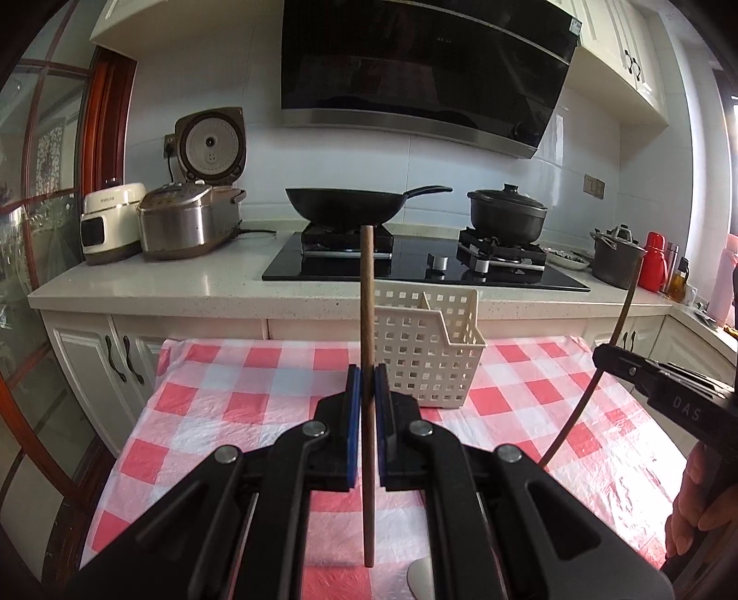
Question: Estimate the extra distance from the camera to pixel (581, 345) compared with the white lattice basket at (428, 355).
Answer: ~0.203 m

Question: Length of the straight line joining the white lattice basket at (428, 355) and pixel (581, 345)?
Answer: ~0.476 m

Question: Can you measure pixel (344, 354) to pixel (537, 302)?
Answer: ~0.383 m

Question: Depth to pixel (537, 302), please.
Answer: ~0.493 m

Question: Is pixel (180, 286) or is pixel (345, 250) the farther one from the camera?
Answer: Pixel (345, 250)

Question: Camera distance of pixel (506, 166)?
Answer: ~0.948 m

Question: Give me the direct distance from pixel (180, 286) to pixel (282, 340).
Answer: ~0.227 m

